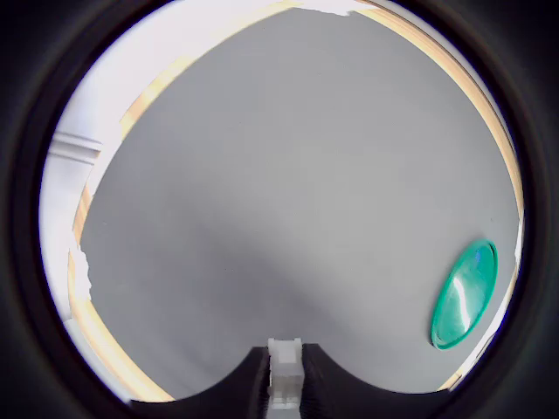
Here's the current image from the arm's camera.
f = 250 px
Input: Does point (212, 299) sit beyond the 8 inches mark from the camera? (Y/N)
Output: N
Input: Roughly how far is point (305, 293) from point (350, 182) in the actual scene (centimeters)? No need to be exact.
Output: roughly 6 centimeters
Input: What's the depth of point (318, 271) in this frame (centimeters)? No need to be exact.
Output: It's roughly 12 centimeters from the lens.
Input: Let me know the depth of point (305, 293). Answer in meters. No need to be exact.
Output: Around 0.12 meters.
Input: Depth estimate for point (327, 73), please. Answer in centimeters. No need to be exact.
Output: Estimated at 12 centimeters.
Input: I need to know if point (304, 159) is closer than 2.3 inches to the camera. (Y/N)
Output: N
